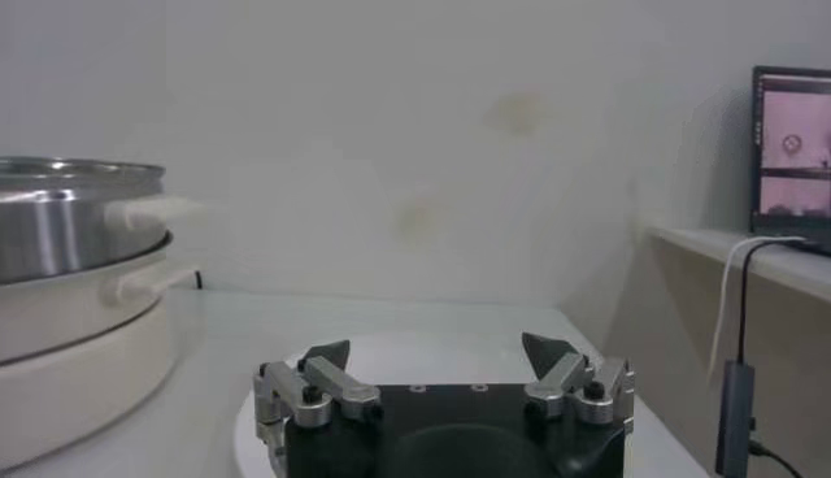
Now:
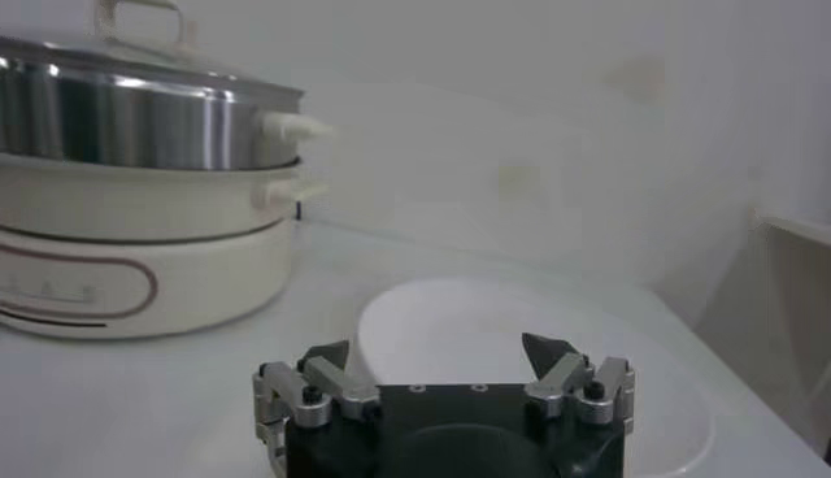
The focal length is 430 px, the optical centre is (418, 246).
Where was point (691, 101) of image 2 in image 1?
[565, 133]
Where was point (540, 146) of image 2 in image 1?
[435, 187]
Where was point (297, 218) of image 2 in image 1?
[199, 287]
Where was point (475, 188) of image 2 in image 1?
[378, 235]
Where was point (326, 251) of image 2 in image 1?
[227, 320]
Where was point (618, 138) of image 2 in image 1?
[506, 172]
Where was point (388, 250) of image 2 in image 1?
[296, 309]
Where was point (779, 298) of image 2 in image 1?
[671, 301]
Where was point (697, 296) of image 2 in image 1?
[601, 310]
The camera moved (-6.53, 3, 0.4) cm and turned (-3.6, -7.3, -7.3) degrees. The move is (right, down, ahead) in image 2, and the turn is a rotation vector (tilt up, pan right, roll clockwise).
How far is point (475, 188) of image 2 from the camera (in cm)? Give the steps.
In image 1: (378, 235)
Lens distortion: small
Without the rotation = (378, 235) rotated by (3.6, 7.3, 7.3) degrees = (436, 206)
Disparity in x = 436 - 475 = -39 px
Pixels from centre = 436 - 418 = 18 px
Depth = (focal length * move right - pixels from centre * move ahead) / disparity = (430 * (-6.53) - 18 * 0.4) / (-39) = (-2807.9 - 7.2) / (-39) = -2815.1 / (-39) = 72.2 cm
